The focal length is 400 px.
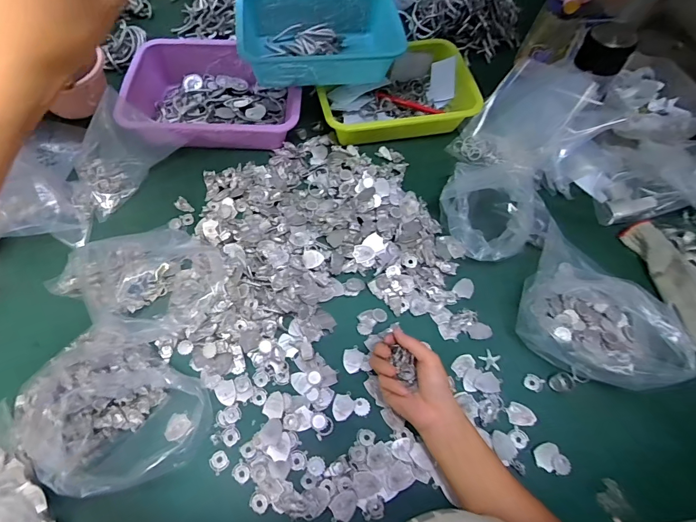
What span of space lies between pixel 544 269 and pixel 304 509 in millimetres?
475

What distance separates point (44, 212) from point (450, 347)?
642 mm

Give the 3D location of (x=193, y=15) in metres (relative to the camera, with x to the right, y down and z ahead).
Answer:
(-0.344, -0.541, 0.855)

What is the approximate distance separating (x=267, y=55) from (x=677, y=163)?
68.1cm

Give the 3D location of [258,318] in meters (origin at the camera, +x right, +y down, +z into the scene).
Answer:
(-0.123, 0.078, 0.535)

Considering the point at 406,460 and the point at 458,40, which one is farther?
the point at 458,40

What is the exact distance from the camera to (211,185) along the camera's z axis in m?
0.66

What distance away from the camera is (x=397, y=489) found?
18.37 inches

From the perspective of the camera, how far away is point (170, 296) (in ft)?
1.79

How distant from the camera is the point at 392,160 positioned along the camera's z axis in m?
0.72

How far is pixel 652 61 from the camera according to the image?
0.80 m

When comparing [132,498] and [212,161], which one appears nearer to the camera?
[132,498]

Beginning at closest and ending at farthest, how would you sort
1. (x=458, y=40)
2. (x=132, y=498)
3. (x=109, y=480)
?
1. (x=109, y=480)
2. (x=132, y=498)
3. (x=458, y=40)

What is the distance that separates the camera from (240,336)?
0.52 meters

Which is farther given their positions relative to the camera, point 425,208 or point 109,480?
point 425,208

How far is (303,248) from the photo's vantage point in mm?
608

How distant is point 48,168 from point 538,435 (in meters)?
0.83

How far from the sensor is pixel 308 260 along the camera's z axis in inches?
23.19

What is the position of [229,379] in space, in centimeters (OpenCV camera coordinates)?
(-15.7, 15.5, 51.1)

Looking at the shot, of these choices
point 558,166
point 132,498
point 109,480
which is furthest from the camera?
point 558,166

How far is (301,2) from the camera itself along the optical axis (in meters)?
0.85

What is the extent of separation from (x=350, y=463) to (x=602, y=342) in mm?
372

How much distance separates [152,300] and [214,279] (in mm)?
95
